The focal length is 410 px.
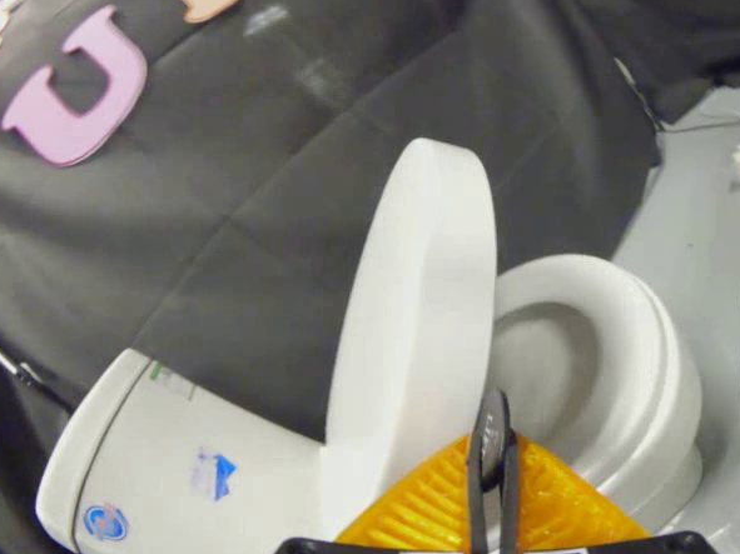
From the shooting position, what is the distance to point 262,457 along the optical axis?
1.650 feet

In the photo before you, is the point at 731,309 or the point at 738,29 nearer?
the point at 731,309

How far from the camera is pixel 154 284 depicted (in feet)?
2.184

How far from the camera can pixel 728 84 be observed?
0.776 m

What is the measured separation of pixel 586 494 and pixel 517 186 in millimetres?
841

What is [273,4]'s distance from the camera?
0.607 metres

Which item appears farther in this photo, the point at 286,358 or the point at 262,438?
the point at 286,358

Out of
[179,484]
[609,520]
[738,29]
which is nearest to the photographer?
[609,520]

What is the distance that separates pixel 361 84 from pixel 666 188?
0.809 metres

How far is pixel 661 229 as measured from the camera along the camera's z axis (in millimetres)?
765

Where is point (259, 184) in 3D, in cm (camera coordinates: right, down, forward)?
(-20.3, -18.3, 69.7)

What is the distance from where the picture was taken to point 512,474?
3.86 inches

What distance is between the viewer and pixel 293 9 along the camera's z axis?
0.621 metres

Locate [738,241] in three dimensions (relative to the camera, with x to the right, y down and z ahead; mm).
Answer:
(691, -85, 548)

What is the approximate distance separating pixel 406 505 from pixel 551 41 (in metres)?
1.072

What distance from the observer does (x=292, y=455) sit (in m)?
0.539

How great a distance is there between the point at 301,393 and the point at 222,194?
444mm

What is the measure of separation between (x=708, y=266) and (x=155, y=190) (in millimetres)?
1038

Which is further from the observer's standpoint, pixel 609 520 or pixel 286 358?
pixel 286 358

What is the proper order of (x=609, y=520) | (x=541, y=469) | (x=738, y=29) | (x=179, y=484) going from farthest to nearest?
1. (x=738, y=29)
2. (x=179, y=484)
3. (x=541, y=469)
4. (x=609, y=520)

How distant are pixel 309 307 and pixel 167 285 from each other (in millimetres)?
275

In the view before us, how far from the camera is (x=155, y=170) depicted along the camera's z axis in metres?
0.633

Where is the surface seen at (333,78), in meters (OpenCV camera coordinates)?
(-0.094, -0.420, 0.687)
